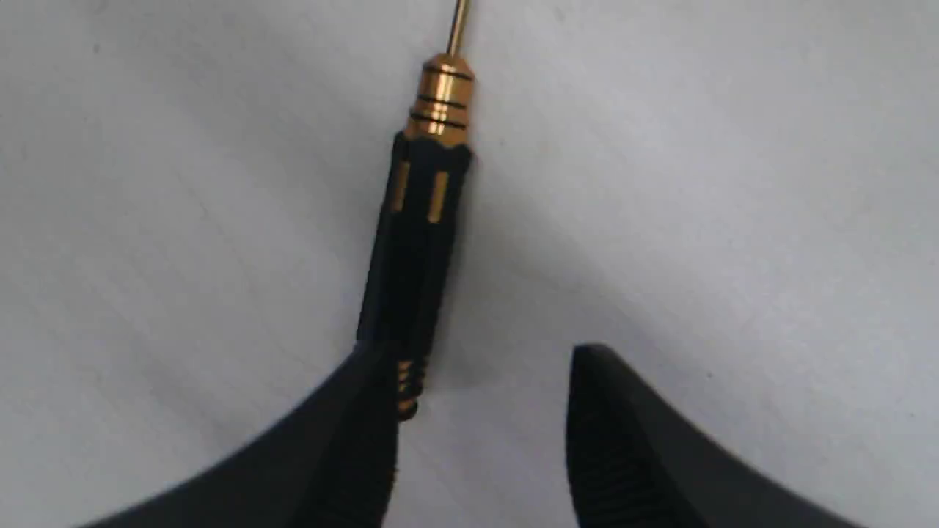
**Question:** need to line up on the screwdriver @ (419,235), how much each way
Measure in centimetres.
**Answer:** 1.4 centimeters to the left; 1.8 centimeters up

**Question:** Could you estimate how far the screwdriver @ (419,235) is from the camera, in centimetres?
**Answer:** 14.6 centimeters

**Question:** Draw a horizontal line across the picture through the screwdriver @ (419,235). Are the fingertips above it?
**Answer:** no

